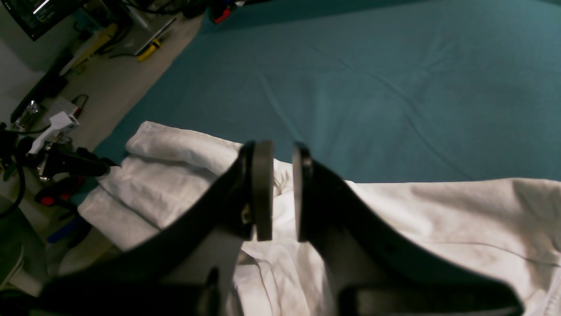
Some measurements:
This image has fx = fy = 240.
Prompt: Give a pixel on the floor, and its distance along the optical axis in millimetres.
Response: (129, 89), 676 mm

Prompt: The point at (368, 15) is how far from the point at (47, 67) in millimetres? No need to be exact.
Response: Close to 1478 mm.

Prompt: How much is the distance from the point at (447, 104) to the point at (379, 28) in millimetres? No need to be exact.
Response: About 201 mm apart.

